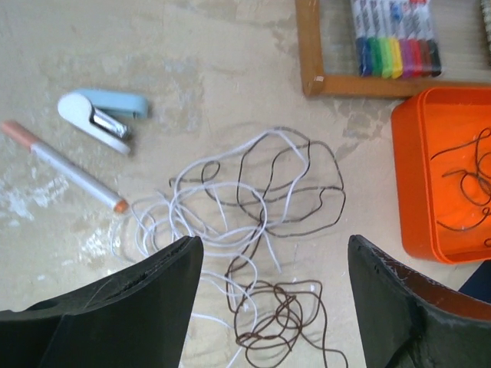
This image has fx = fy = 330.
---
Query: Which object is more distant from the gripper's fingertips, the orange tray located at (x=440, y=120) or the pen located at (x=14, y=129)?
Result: The orange tray.
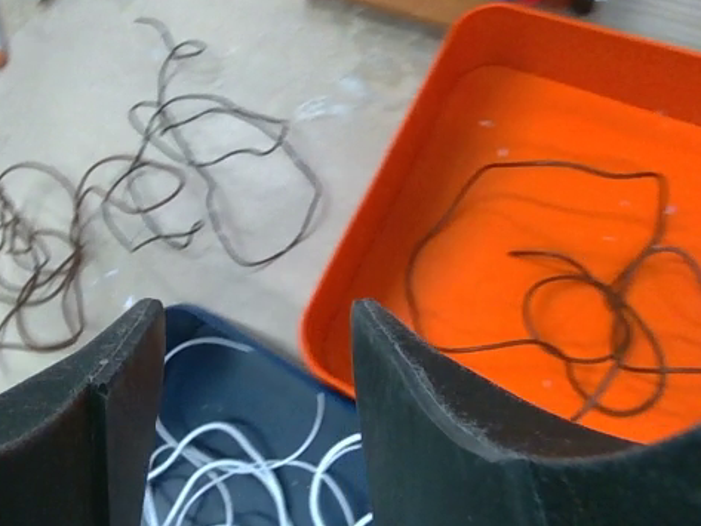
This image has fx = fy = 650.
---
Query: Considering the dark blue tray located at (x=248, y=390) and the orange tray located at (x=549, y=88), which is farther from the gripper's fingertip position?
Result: The orange tray.
